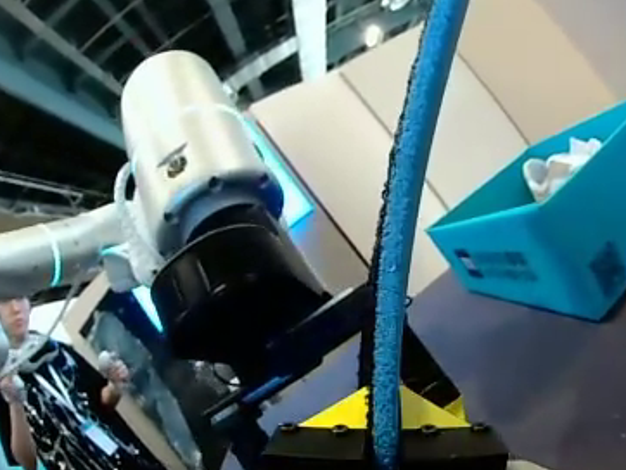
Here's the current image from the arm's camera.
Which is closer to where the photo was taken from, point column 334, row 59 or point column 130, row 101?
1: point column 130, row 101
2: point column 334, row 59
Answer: 1
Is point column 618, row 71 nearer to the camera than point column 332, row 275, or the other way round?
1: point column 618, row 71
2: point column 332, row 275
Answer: 1
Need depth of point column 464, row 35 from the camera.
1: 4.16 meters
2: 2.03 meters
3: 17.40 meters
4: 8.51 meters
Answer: 2
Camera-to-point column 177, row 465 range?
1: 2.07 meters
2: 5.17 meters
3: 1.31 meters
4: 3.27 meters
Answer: 1
